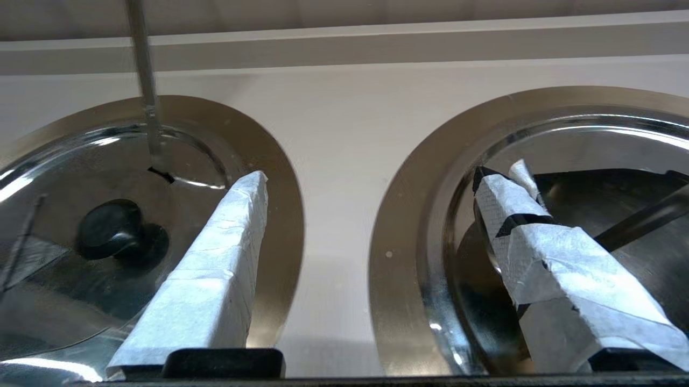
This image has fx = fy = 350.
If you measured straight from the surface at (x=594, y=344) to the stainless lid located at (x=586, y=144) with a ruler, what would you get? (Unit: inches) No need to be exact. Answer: around 8 inches
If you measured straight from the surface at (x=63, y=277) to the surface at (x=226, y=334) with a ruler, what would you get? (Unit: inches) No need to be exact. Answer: around 8 inches
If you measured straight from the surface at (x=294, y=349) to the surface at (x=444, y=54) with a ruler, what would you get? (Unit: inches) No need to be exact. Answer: around 10 inches
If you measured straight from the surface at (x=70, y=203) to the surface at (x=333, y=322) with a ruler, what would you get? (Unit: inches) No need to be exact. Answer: around 8 inches
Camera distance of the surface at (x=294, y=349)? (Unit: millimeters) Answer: around 177 millimeters
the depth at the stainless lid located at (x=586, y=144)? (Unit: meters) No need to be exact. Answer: around 0.23 meters
